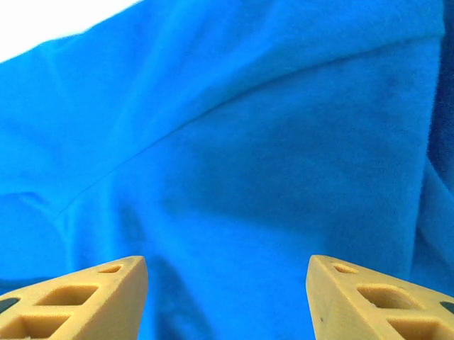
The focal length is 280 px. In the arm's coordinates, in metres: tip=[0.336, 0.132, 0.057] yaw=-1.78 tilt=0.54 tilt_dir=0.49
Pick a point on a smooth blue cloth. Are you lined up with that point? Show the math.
Smooth blue cloth: at (248, 142)
Where the gripper would land: (255, 238)
Offset right in the image ≈ -0.002 m
Offset up in the image ≈ 0.044 m
Image right, in the arm's axes = (cos(yaw), sin(yaw)) = (cos(-1.78), sin(-1.78)) = (-0.208, -0.978)
Image up, in the arm's axes = (-sin(yaw), cos(yaw)) = (0.978, -0.208)
Move = offset right * image right + offset up * image up = -0.002 * (-0.208, -0.978) + 0.044 * (0.978, -0.208) = (0.043, -0.007) m
New position = tip + move = (0.336, 0.132) + (0.043, -0.007) = (0.379, 0.125) m
Distance to move = sqrt(0.043^2 + (-0.007)^2) = 0.044 m
Lined up (within 0.02 m)? 0.044 >= 0.02, so no
